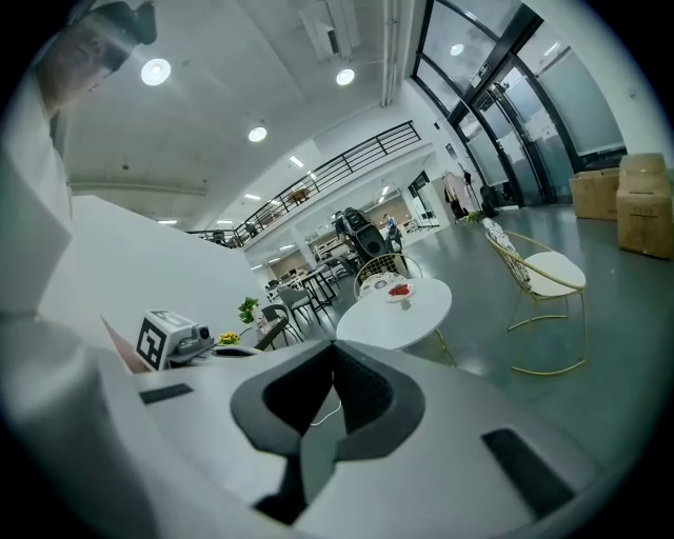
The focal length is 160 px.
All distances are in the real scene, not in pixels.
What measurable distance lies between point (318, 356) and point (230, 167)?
583.7 cm

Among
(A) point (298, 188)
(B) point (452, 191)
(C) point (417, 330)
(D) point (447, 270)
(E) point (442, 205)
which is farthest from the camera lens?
(A) point (298, 188)

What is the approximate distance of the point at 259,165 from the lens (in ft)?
13.996

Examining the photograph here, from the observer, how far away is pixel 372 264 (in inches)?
54.87

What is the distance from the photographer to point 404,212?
5.443 m

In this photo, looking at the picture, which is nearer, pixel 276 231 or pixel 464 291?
pixel 464 291

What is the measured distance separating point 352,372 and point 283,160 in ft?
19.098

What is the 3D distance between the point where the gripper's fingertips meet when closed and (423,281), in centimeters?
72.1

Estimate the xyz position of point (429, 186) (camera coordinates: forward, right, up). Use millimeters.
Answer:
(4159, 2847, 2411)

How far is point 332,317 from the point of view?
2.744m

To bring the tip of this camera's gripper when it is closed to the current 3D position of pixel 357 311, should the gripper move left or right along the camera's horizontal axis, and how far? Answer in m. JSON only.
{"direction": "right", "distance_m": 0.116}

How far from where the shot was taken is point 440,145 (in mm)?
3185

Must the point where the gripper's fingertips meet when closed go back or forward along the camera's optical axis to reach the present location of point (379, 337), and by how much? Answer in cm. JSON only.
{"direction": "forward", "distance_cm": 38.8}

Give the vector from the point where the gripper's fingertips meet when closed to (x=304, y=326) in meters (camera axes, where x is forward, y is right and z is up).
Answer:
(2.725, -0.571, -1.091)

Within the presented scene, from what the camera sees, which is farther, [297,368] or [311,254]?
[311,254]

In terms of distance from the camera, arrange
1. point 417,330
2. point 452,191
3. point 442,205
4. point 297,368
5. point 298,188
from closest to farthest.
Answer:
point 297,368, point 417,330, point 452,191, point 442,205, point 298,188

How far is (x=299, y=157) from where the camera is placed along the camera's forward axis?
14.820 feet

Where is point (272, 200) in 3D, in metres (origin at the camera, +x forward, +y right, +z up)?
(5.204, -2.258, 2.320)

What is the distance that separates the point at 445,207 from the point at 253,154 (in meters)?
5.879

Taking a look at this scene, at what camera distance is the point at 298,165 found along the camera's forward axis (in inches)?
183.60

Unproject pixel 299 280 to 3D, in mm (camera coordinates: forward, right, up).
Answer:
(3259, -756, -310)

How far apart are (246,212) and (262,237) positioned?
1290 millimetres

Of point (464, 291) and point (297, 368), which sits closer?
point (297, 368)

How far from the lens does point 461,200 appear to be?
318.3cm

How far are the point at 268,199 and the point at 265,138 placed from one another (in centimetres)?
222.8

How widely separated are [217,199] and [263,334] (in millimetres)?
5730

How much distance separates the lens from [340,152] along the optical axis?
4367 millimetres
